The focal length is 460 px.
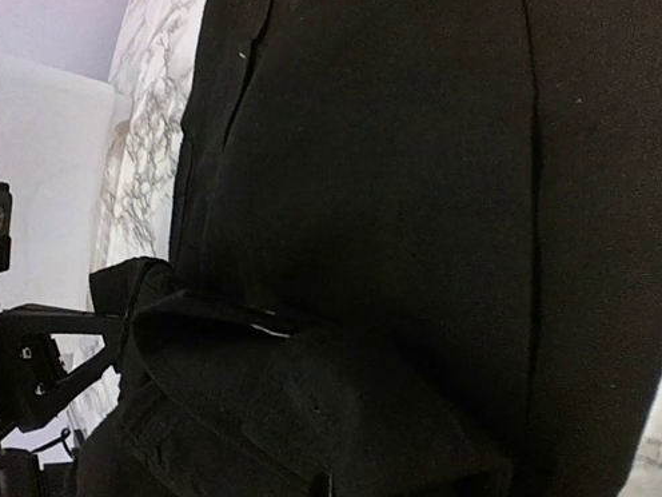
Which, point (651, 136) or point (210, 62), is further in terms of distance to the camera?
point (210, 62)

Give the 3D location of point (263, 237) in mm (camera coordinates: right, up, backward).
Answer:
(-28, 5, -188)

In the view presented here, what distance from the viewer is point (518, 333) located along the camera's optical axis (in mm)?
106

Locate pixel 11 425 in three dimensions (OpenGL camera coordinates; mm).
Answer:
(-175, -96, -197)

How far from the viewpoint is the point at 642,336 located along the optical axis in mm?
85

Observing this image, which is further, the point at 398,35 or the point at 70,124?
the point at 70,124

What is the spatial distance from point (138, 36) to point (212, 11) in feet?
0.953

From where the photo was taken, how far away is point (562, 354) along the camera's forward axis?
0.324 ft

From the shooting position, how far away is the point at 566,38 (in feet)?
0.334

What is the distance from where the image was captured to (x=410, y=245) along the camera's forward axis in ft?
0.437

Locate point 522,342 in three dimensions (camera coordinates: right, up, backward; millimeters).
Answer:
(47, -23, -105)

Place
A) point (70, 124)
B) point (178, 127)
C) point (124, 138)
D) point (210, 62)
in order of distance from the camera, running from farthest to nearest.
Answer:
point (124, 138), point (70, 124), point (178, 127), point (210, 62)

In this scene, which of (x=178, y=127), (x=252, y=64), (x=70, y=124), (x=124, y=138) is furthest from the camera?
(x=124, y=138)

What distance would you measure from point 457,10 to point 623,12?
2.06 inches

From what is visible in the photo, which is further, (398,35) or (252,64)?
(252,64)

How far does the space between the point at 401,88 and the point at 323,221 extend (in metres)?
0.052

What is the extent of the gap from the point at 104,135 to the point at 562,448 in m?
0.465

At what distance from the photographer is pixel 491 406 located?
10.9cm

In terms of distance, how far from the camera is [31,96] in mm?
355

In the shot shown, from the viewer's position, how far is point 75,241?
1.400 feet

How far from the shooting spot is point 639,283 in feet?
0.286

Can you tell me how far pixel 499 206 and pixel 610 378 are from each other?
2.01 inches

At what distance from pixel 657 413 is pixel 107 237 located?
0.486 metres
